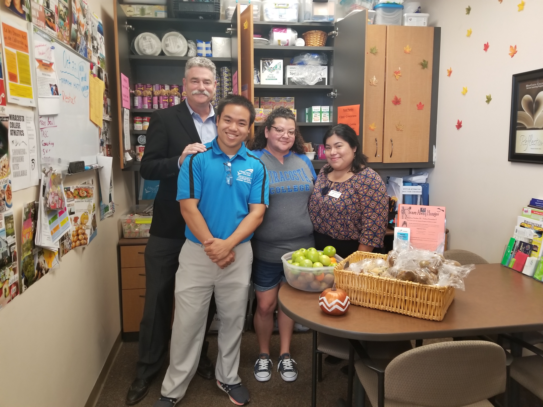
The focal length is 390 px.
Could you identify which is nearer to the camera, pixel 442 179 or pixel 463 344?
pixel 463 344

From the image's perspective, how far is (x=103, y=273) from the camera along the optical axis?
2352 millimetres

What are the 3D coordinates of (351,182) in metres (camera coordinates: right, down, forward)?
(0.44, -0.11, 2.11)

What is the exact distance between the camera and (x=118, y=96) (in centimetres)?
255

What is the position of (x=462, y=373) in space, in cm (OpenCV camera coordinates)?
(63, 56, 129)

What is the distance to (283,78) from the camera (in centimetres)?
323

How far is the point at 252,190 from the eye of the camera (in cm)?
192

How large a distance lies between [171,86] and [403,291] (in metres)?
2.32

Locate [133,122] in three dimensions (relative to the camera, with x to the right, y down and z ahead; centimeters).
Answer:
(-103, -60, 290)

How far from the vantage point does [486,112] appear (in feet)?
8.28

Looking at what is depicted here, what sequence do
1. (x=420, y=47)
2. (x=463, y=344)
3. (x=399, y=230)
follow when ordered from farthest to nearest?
(x=420, y=47) > (x=399, y=230) > (x=463, y=344)

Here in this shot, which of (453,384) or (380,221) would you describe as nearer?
(453,384)

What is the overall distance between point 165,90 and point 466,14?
2199 mm

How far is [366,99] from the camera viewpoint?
2.94 meters

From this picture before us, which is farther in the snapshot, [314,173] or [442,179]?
[442,179]

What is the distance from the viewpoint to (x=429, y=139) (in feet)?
10.0

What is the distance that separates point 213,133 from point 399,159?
1.59 m

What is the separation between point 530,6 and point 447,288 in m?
1.79

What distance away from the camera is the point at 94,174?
7.09ft

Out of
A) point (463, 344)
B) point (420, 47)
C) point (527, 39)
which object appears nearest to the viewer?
point (463, 344)

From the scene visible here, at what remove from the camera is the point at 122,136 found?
2.59 meters

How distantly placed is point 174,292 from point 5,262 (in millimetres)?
1087

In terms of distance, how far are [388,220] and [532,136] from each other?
0.96 meters
